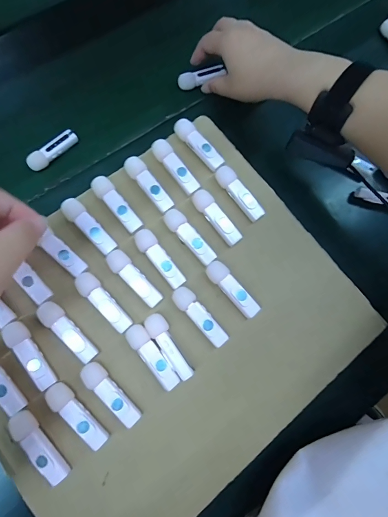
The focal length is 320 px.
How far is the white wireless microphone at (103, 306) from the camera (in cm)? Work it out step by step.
Edges: (78, 276), (129, 327)
True span parallel to the image plane ≈ 6.7 cm
Apparent span = √((129 - 78)² + (327 - 276)²) = 72 px
Depth = focal length · true span / apparent span = 320 · 6.7 / 72 = 29.8 cm
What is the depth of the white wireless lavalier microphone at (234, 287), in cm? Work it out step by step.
Edges: (209, 264), (257, 314)
True span parallel to the image plane ≈ 6.6 cm
Apparent span = √((257 - 209)² + (314 - 264)²) = 69 px
Depth = focal length · true span / apparent span = 320 · 6.6 / 69 = 30.6 cm
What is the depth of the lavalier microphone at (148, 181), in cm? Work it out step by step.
Edges: (128, 158), (167, 210)
True span parallel to the image plane ≈ 6.6 cm
Apparent span = √((167 - 128)² + (210 - 158)²) = 65 px
Depth = focal length · true span / apparent span = 320 · 6.6 / 65 = 32.5 cm
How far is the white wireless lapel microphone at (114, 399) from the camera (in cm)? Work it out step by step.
Edges: (84, 366), (137, 421)
True span parallel to the image plane ≈ 6.7 cm
Apparent span = √((137 - 84)² + (421 - 366)²) = 76 px
Depth = focal length · true span / apparent span = 320 · 6.7 / 76 = 28.2 cm
